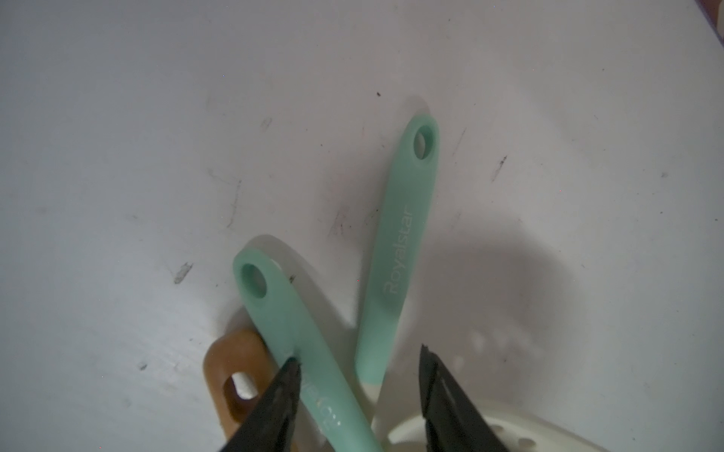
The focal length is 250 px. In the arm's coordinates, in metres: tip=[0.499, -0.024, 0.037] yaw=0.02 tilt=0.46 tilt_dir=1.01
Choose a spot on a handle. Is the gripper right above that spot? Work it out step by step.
Handle: pixel (280, 316)
Where the gripper would land: (347, 334)
Error right in the picture ≈ -0.029 m
Error up in the picture ≈ 0.016 m
Picture right, in the arm's axes = (cos(yaw), sin(yaw)) = (cos(0.02), sin(0.02)) = (1.000, 0.020)
Picture up, in the arm's axes = (-sin(yaw), cos(yaw)) = (-0.020, 1.000)
Move = error right * picture right + error up * picture up = -0.029 * (1.000, 0.020) + 0.016 * (-0.020, 1.000) = (-0.029, 0.015) m
New position = tip + move = (0.499, -0.024) + (-0.029, 0.015) = (0.470, -0.009) m
Distance to move = sqrt((-0.029)^2 + 0.015^2) = 0.033 m
Lined up (within 0.02 m)? 0.033 >= 0.02, so no
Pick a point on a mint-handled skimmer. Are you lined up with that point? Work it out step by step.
Mint-handled skimmer: pixel (411, 182)
Where the gripper would land: (347, 334)
Error right in the picture ≈ 0.025 m
Error up in the picture ≈ 0.064 m
Picture right, in the arm's axes = (cos(yaw), sin(yaw)) = (cos(0.02), sin(0.02)) = (1.000, 0.020)
Picture up, in the arm's axes = (-sin(yaw), cos(yaw)) = (-0.020, 1.000)
Move = error right * picture right + error up * picture up = 0.025 * (1.000, 0.020) + 0.064 * (-0.020, 1.000) = (0.024, 0.065) m
New position = tip + move = (0.499, -0.024) + (0.024, 0.065) = (0.523, 0.041) m
Distance to move = sqrt(0.024^2 + 0.065^2) = 0.069 m
Lined up (within 0.02 m)? 0.069 >= 0.02, so no
